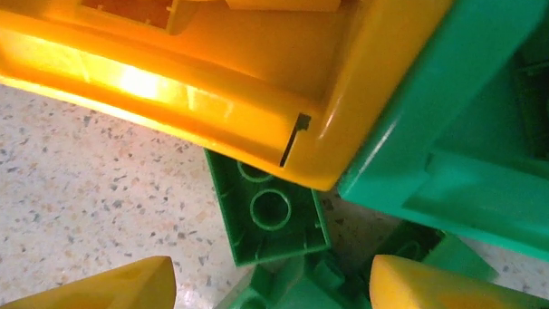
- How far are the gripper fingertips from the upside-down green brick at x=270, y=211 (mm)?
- 27 mm
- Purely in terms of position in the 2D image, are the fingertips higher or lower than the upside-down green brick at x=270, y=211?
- lower
